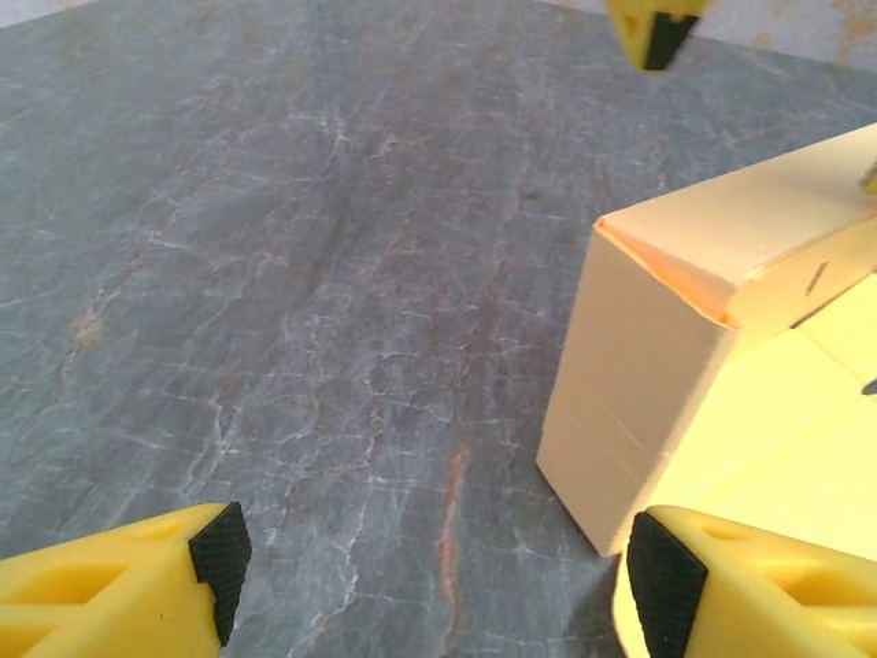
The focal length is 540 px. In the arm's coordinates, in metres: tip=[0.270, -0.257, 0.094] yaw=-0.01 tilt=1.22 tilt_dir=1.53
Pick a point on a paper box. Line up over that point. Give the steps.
Paper box: pixel (687, 377)
Spot straight below the gripper: (419, 655)
Gap right in the image ~ 0.055 m
Gap up in the image ~ 0.035 m
Image right, in the arm's axes = (cos(yaw), sin(yaw)) = (cos(-0.01), sin(-0.01)) = (1.000, -0.010)
Image up, in the arm's axes = (-sin(yaw), cos(yaw)) = (0.010, 1.000)
Move = gap right * image right + gap up * image up = 0.055 * (1.000, -0.010) + 0.035 * (0.010, 1.000) = (0.055, 0.034) m
New position = tip + move = (0.270, -0.257) + (0.055, 0.034) = (0.325, -0.223) m
Distance to move = sqrt(0.055**2 + 0.034**2) = 0.065 m
Lined up to begin with (within 0.02 m)? 0.065 >= 0.02, so no
